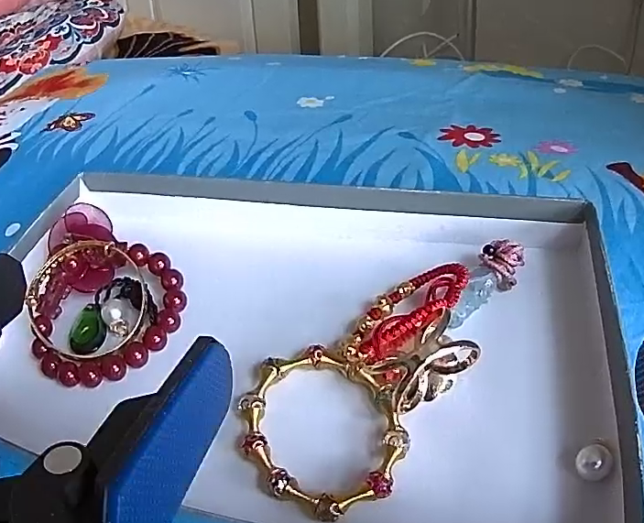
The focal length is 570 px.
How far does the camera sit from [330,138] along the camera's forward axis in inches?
15.28

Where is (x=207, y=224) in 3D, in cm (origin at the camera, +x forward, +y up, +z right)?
(30.9, 1.9, -6.4)

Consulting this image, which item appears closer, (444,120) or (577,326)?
(577,326)

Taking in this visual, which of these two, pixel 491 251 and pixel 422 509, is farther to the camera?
pixel 491 251

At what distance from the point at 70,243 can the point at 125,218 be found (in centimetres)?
4.6

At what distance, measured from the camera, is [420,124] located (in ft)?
1.273

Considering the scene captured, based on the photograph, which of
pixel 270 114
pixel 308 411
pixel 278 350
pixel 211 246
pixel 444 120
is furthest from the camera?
pixel 270 114

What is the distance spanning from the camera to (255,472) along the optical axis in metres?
0.207

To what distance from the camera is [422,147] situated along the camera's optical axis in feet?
1.199

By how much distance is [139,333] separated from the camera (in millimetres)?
256

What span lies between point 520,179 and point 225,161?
195 mm

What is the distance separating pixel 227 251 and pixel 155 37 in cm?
73.6

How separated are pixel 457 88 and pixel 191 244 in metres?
0.252

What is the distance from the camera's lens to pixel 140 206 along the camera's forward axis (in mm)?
319

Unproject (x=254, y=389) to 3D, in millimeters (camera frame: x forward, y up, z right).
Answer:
(228, -53, -29)

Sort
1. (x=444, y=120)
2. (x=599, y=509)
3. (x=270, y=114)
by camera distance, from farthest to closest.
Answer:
(x=270, y=114) → (x=444, y=120) → (x=599, y=509)

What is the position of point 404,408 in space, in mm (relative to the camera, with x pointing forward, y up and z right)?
(216, -58, 31)

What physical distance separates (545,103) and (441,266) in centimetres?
22.1

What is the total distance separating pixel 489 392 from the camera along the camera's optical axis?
0.719 ft

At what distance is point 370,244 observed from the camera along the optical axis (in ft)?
0.946

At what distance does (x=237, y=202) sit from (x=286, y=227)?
0.100ft

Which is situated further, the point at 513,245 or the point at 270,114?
the point at 270,114

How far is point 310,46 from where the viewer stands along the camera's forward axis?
2.883ft
